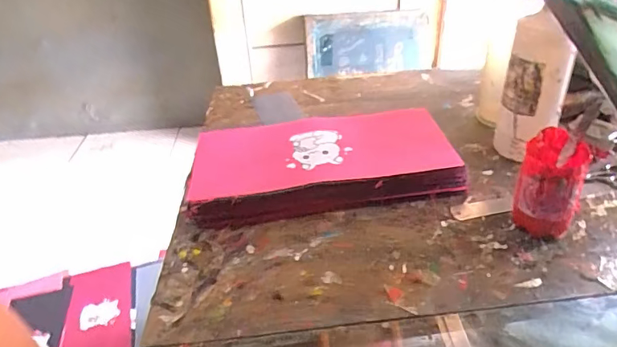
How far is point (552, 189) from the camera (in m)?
0.506
